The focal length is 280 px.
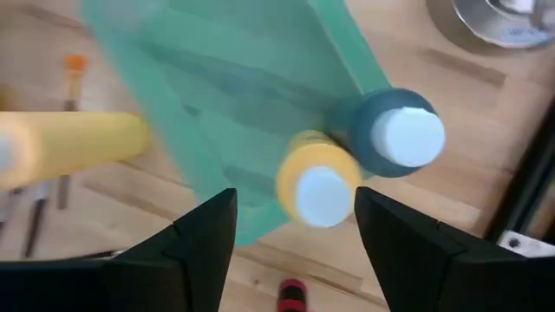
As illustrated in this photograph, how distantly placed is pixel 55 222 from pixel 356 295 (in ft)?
1.200

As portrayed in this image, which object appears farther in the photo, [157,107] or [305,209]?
[157,107]

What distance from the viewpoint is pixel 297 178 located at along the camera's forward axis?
14.4 cm

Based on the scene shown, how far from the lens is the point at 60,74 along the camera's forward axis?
0.309m

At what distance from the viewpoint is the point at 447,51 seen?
0.273 metres

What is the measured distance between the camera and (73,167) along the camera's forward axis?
0.212 meters

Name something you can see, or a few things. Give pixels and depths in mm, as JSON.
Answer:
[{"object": "green tray", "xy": [259, 95], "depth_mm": 294}, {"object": "dark teal bottle", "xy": [395, 137], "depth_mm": 127}]

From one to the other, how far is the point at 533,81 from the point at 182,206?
382 mm

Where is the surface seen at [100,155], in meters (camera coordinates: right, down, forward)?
(-0.149, 0.000, 0.237)

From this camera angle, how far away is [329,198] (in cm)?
13.3

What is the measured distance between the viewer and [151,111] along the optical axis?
0.306 metres

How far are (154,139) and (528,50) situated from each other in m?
0.387

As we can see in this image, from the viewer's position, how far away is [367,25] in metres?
0.276

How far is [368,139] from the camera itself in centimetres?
14.5

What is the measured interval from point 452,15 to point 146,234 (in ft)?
1.259

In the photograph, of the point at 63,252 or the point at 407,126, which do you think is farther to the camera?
the point at 63,252

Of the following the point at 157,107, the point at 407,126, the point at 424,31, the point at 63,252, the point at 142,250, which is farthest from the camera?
the point at 63,252

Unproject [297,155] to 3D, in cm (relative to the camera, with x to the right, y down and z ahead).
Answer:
(1.2, 0.0, 16.0)
